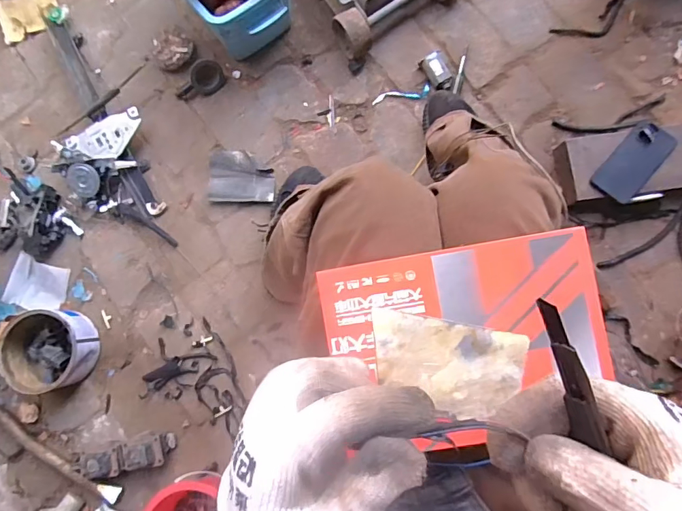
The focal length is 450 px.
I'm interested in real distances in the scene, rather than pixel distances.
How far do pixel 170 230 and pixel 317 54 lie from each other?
0.469 metres

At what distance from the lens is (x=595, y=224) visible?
86.7 centimetres

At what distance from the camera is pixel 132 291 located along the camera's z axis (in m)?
0.897

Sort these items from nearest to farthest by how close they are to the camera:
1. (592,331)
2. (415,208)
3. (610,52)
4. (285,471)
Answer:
(285,471) < (592,331) < (415,208) < (610,52)

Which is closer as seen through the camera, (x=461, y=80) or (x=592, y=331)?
(x=592, y=331)

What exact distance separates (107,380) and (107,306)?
14.7cm

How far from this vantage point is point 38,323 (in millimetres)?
839

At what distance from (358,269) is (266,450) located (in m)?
0.177

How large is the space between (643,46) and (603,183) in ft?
0.964

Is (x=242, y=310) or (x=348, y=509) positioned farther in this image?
(x=242, y=310)

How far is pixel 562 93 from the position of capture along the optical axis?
2.945 feet

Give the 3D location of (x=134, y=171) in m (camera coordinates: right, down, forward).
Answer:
(-0.425, -0.172, 0.898)

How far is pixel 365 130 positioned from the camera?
0.915 m

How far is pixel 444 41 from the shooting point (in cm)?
90.2

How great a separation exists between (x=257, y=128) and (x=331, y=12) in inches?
11.01

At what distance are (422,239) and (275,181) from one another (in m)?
0.534

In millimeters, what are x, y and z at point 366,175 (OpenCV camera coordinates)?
(23, -76, 430)

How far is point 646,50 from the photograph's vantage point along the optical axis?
889mm

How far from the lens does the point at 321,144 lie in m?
0.912

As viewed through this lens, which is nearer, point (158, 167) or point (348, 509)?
point (348, 509)

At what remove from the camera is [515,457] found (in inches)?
8.33

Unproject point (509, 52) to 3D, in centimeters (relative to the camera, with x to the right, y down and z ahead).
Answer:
(32.6, -39.5, 90.3)

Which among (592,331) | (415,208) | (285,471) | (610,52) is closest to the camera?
(285,471)
